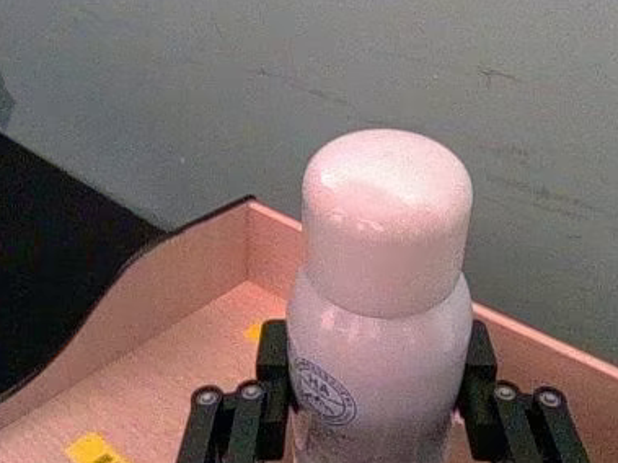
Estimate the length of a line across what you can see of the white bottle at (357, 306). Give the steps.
Real size ≈ 3.8 cm
Edges: (289, 306), (470, 306)
Size in the image = 470 - 289 = 181 px
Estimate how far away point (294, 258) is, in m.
0.362
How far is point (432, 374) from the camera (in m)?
0.129
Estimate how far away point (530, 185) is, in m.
0.353
